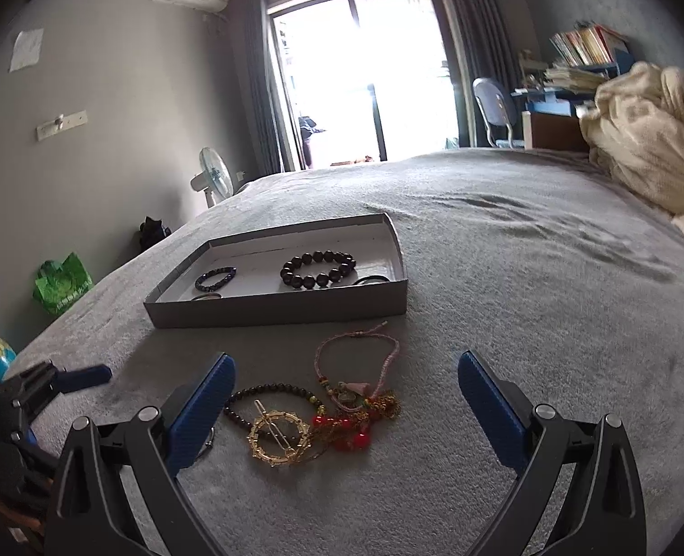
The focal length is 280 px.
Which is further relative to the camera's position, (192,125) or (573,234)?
(192,125)

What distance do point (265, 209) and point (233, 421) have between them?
23.17 inches

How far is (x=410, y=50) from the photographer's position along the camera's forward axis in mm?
1903

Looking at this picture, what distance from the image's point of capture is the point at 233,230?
57.2cm

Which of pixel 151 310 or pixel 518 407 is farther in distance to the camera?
pixel 151 310

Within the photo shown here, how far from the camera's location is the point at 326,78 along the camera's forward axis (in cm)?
237.1

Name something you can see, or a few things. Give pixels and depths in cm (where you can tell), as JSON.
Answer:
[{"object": "grey tray", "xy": [280, 310], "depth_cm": 25.1}, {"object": "cream blanket", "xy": [641, 136]}, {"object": "fan", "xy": [214, 174], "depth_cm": 167.2}, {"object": "large black bead bracelet", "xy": [318, 268]}, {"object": "small dark bracelet", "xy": [215, 278]}, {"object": "green bag", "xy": [63, 283]}]

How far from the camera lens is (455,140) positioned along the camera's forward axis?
2210mm

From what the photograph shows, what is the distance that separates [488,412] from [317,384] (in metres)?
0.137

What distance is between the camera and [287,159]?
251.5 cm

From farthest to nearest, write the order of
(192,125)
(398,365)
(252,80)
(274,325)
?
(252,80) → (192,125) → (274,325) → (398,365)

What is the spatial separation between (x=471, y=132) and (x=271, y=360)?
2518 millimetres

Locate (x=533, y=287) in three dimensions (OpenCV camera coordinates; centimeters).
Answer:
(19.5, 1.0, 23.5)

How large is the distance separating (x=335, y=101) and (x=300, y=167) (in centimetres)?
82.8

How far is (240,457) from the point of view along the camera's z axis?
14.1 centimetres

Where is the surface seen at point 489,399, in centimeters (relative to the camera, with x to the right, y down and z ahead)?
(5.0, 4.1, 7.9)

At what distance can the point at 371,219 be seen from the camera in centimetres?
39.9

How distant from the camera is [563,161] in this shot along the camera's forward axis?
71.5cm
